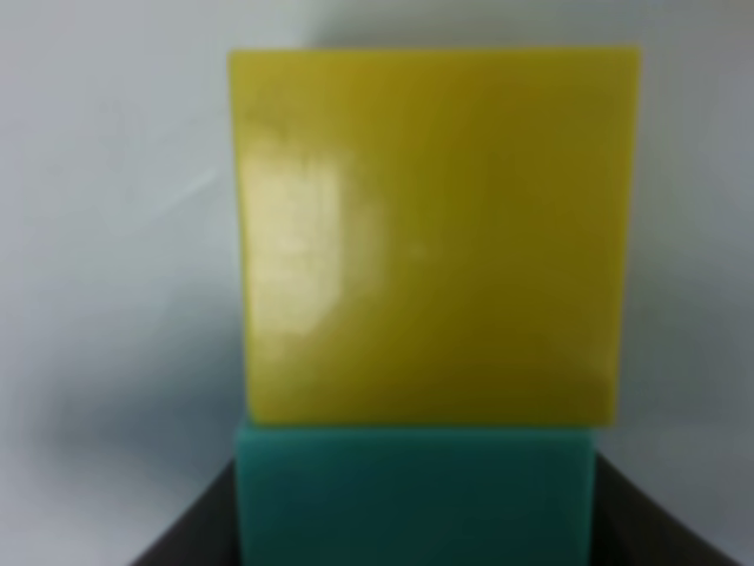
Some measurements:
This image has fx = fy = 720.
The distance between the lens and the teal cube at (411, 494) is 93 mm.
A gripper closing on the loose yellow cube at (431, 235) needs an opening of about 46 mm.
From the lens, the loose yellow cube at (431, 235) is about 86 mm away.
